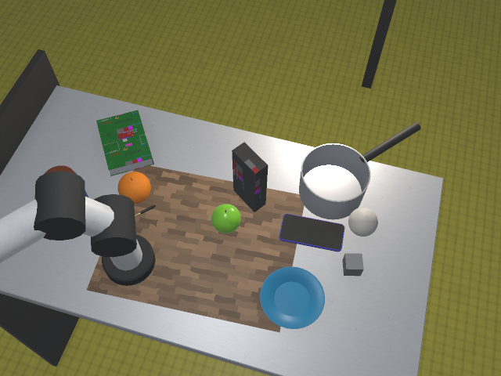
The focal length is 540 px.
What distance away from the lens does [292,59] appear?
9.572ft

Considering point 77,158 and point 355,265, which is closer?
point 355,265

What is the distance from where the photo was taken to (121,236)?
1.082 metres

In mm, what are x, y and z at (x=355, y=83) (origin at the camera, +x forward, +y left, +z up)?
(2832, -550, 546)

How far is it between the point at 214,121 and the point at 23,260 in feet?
5.007

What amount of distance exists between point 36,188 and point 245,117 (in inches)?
69.36

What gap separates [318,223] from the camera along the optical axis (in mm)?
1350

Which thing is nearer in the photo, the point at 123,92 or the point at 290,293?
the point at 290,293

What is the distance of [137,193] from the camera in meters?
1.332

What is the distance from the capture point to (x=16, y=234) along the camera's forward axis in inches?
38.96

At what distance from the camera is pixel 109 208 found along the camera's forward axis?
1.100 meters

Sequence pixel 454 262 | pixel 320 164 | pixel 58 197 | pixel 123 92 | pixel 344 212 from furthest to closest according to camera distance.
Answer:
pixel 123 92
pixel 454 262
pixel 320 164
pixel 344 212
pixel 58 197

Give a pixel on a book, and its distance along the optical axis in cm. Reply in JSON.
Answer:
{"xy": [124, 142], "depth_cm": 144.7}

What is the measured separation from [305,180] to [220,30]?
185.0 centimetres

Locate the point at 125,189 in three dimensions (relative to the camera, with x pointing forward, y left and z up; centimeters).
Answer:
(132.9, 30.6, -0.5)

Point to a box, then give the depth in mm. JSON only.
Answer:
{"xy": [250, 176], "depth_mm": 1253}

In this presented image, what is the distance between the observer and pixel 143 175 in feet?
4.448

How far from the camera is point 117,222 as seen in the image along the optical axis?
3.588 feet

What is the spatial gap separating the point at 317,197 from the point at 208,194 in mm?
288
